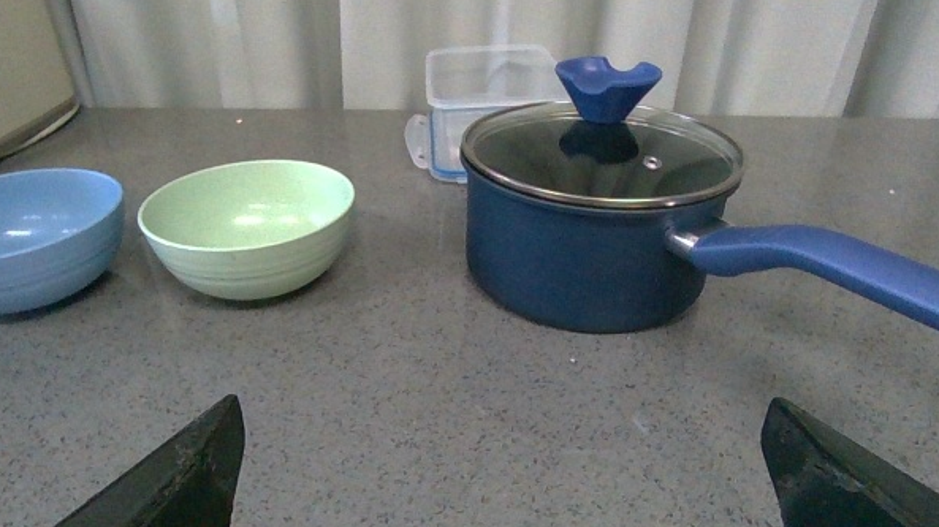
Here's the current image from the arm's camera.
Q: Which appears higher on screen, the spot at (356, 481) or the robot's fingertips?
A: The robot's fingertips
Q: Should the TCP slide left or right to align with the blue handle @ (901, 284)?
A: Right
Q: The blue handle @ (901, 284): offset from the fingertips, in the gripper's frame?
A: Right by 0.171 m; down by 0.055 m; forward by 0.132 m
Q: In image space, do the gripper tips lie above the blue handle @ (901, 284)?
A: No
